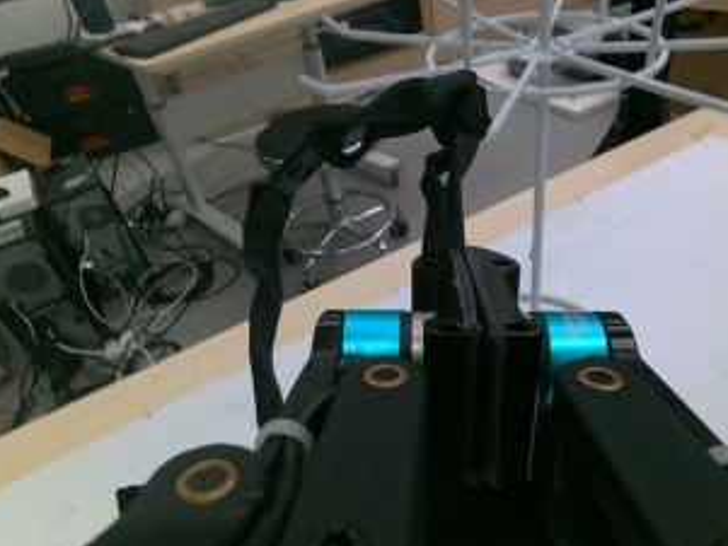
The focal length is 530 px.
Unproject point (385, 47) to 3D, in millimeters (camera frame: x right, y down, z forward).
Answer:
(118, -1181, 2725)

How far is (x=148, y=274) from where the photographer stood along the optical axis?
1.656m

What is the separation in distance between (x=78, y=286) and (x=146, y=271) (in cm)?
23.4

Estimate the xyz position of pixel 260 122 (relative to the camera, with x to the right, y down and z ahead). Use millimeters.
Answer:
(-494, -727, 2566)

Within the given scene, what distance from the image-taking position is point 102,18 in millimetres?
1506

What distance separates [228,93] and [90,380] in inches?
38.61

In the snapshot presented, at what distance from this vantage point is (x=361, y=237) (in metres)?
1.630

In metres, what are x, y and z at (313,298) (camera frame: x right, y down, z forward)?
(-0.044, 0.022, 0.471)

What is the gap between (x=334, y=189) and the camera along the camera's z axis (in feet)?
4.938

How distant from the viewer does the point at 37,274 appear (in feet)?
4.359

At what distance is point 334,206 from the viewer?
1534mm

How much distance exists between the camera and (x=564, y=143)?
6.460ft

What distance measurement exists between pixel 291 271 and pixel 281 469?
149.3 cm

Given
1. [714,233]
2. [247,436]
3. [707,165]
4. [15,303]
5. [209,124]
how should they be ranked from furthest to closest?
[209,124], [15,303], [707,165], [714,233], [247,436]

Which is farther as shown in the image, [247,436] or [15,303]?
[15,303]

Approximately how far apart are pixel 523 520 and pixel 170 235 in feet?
6.411

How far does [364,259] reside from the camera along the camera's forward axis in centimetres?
153.7

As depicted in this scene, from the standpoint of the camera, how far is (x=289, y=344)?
424mm

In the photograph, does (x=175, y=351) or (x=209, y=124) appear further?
(x=209, y=124)

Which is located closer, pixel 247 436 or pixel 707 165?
pixel 247 436

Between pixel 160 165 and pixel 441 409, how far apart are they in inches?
99.13

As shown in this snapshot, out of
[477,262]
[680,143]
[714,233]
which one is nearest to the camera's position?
[477,262]
